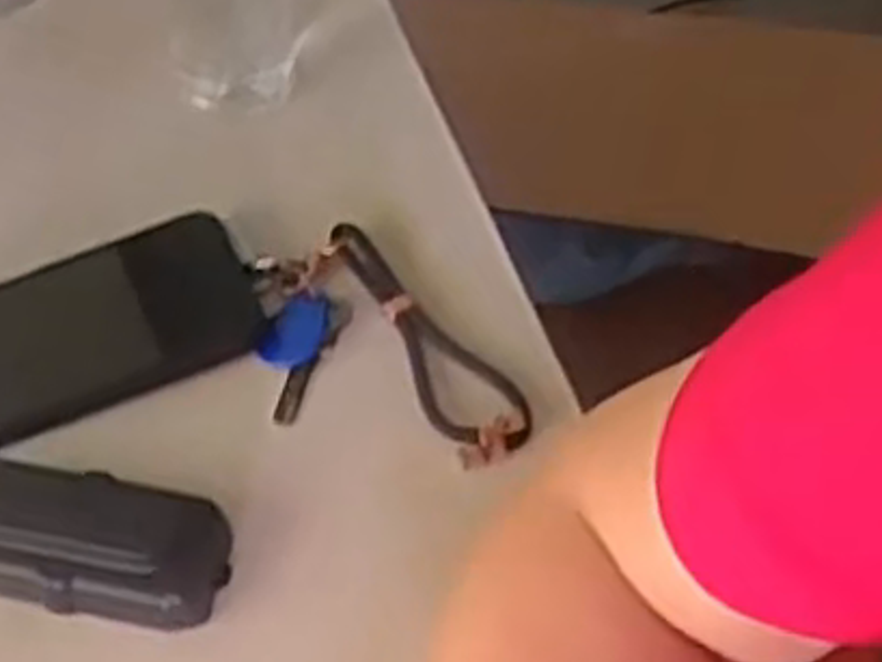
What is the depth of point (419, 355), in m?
0.57
